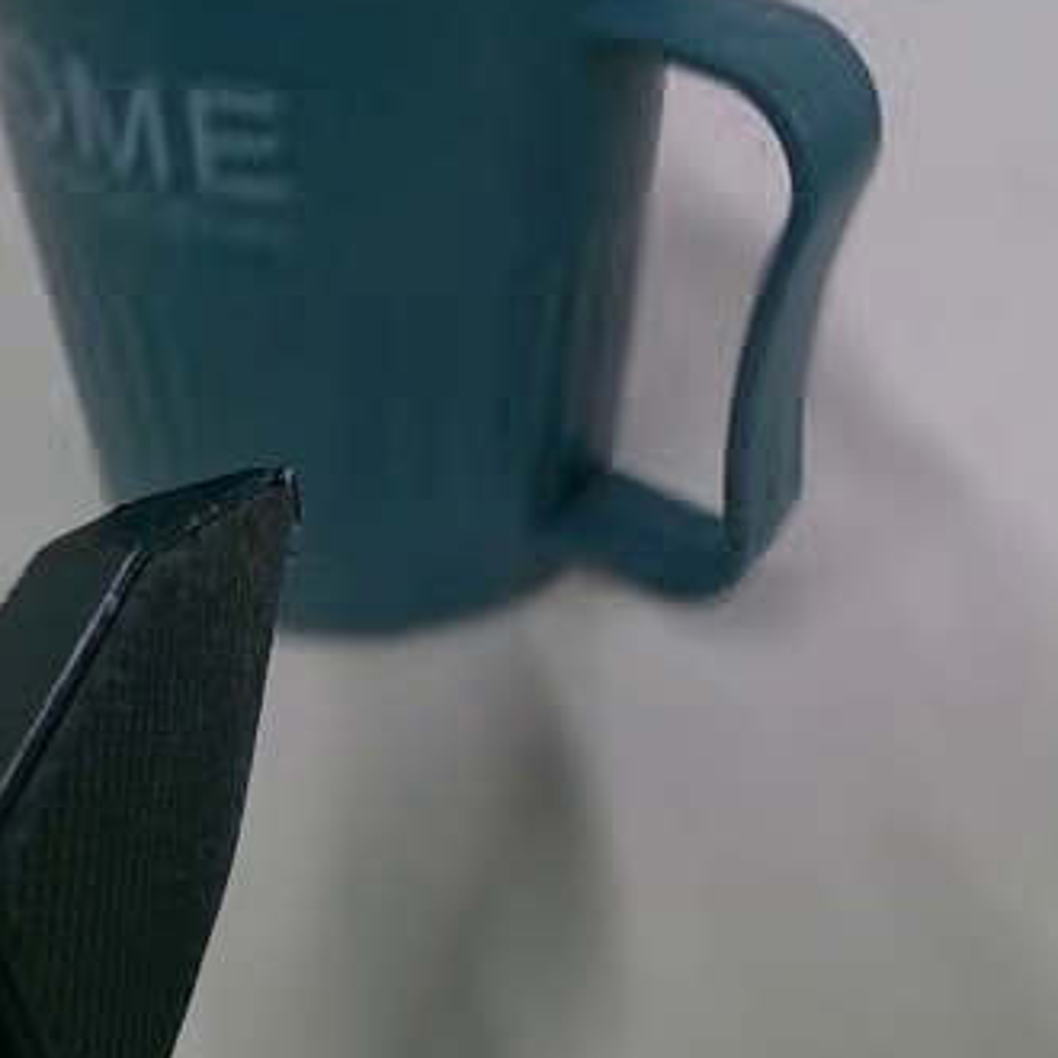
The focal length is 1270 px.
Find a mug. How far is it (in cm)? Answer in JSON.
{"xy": [338, 129], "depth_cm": 11.2}
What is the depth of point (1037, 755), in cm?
14.7
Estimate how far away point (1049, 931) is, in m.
0.130
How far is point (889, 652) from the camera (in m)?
0.158
